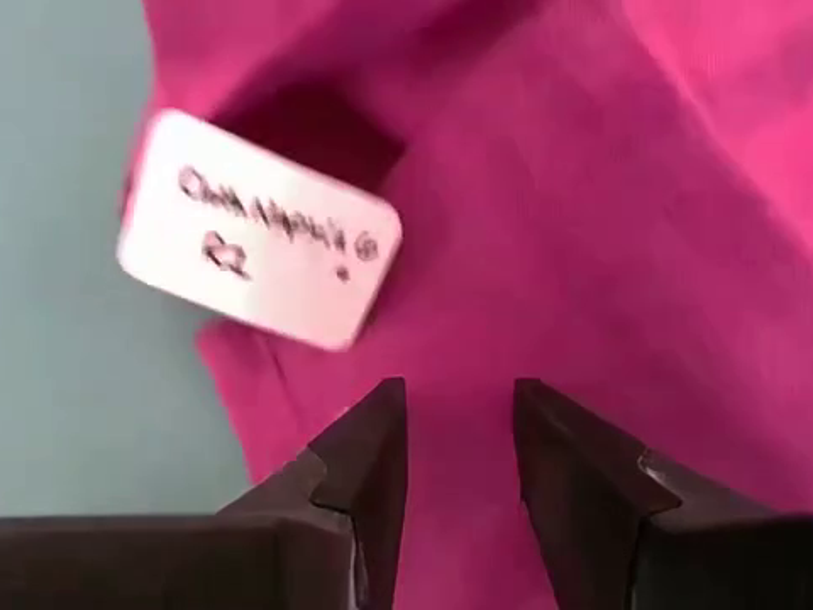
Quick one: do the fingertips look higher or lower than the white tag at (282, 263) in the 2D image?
Lower.

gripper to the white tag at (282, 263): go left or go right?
Left.

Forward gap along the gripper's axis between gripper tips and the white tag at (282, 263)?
Approx. 0.7 cm.

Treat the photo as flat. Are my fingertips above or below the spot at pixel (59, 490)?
Above.

